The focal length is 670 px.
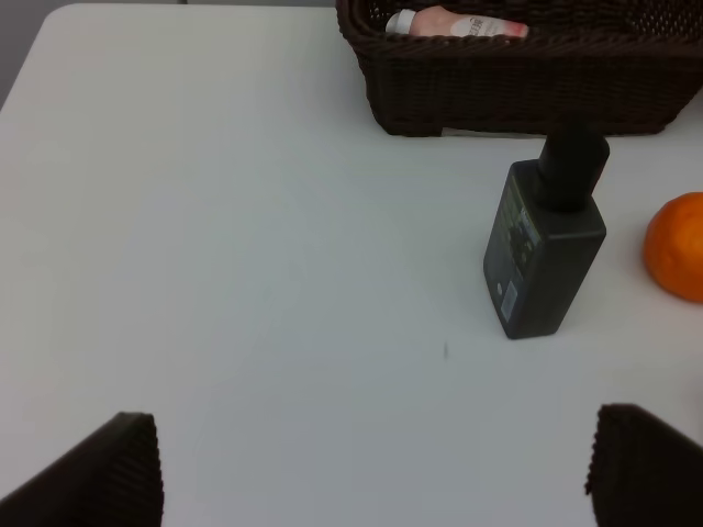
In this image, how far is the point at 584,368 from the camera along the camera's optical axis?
1.385 feet

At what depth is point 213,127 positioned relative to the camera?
0.566m

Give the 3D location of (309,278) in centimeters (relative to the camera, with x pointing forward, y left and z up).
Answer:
(46.5, 2.8, -1.4)

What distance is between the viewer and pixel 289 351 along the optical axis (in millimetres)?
425

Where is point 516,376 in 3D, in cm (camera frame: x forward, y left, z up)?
(41.7, -10.4, -7.3)

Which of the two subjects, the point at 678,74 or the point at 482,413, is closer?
the point at 482,413

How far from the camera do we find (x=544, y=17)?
0.645m

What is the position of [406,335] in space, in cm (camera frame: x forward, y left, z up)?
(43.5, -3.7, -5.0)

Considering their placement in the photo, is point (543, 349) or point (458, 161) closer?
point (543, 349)

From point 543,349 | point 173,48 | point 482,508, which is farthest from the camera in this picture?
point 173,48

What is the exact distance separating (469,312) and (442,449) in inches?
3.95

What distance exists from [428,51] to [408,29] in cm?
10.9

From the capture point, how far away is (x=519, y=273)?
396 mm

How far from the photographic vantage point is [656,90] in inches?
19.48

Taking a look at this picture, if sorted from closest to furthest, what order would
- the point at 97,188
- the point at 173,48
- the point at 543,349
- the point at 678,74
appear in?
1. the point at 543,349
2. the point at 678,74
3. the point at 97,188
4. the point at 173,48

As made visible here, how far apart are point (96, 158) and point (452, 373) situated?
0.330m

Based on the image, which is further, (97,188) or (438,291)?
(97,188)

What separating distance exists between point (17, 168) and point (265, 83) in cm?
21.8

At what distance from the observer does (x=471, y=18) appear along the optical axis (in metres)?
0.558

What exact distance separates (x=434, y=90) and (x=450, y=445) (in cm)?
26.0

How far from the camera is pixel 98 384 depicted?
1.341 ft

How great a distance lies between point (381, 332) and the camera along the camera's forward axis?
43.6cm

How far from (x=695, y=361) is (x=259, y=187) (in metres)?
0.328
